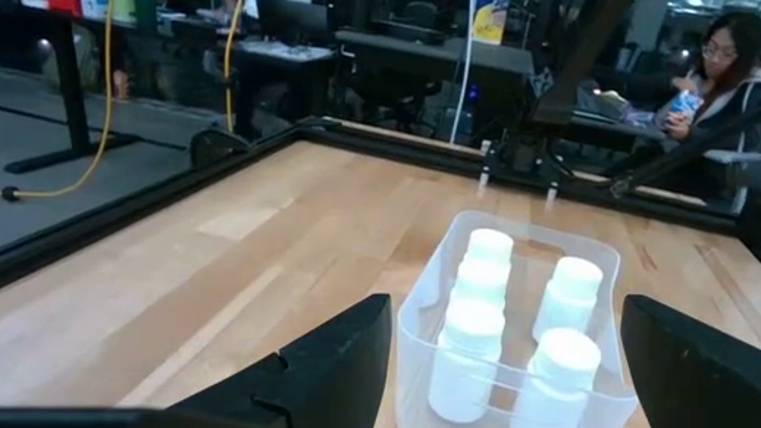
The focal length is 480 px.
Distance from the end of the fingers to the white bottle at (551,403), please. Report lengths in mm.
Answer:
158 mm
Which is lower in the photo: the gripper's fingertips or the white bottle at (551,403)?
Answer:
the white bottle at (551,403)
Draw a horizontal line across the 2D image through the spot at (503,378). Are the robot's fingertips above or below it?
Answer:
above
